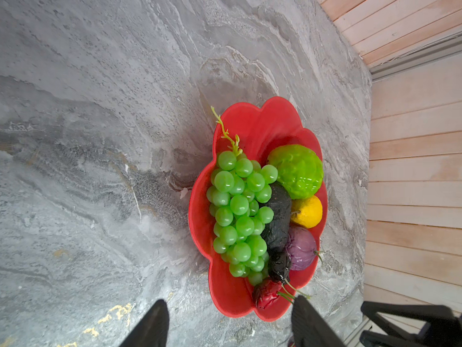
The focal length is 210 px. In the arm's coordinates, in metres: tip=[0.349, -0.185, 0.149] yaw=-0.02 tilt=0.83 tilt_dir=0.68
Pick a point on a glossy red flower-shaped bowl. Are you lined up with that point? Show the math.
Glossy red flower-shaped bowl: at (256, 118)
Spot straight below the gripper: (135, 251)
Gap right in the image ≈ 0.117 m
Gap up in the image ≈ 0.134 m
Image right, in the arm's axes = (cos(yaw), sin(yaw)) = (cos(-0.02), sin(-0.02)) = (1.000, -0.020)
Image up, in the arm's axes = (-sin(yaw), cos(yaw)) = (0.020, 1.000)
Move = gap right × image right + gap up × image up = 0.117 × (1.000, -0.020) + 0.134 × (0.020, 1.000) = (0.120, 0.132) m
New position = tip + move = (0.349, -0.185) + (0.120, 0.132) = (0.469, -0.053) m
Length of the move = √(0.120² + 0.132²) = 0.178 m
Lined up (within 0.02 m)? 0.178 ≥ 0.02, so no
